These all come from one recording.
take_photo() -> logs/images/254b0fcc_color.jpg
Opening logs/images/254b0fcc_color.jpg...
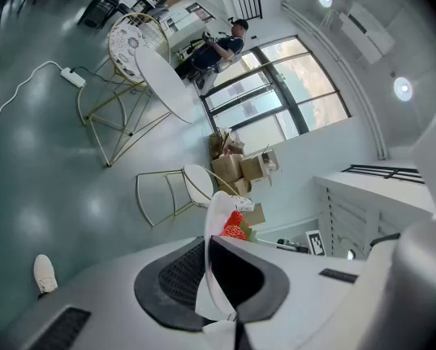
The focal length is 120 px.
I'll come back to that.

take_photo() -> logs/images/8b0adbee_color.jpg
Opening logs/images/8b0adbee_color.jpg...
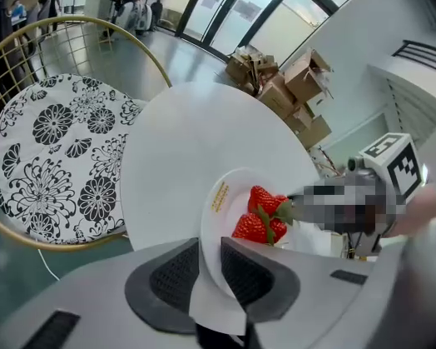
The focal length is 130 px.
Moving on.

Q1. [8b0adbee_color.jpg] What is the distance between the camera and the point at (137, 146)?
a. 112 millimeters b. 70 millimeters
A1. a

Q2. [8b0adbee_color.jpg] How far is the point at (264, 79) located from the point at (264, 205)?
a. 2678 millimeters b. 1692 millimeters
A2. a

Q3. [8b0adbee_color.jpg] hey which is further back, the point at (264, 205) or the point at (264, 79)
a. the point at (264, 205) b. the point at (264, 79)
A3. b

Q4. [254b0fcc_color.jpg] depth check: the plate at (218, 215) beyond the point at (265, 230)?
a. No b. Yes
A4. a

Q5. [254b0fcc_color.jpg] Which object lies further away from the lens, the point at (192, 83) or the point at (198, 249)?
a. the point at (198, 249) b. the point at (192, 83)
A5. b

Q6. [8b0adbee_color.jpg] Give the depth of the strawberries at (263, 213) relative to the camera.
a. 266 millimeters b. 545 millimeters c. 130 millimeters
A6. c

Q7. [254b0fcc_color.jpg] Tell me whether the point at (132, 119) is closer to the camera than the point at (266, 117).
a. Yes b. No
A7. a

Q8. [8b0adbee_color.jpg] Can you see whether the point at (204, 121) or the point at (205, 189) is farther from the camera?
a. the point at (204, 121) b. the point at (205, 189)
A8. a

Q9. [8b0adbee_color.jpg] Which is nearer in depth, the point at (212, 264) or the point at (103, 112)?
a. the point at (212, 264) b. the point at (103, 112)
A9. a

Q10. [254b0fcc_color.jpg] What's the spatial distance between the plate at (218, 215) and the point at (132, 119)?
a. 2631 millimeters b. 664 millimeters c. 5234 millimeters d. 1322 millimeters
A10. d

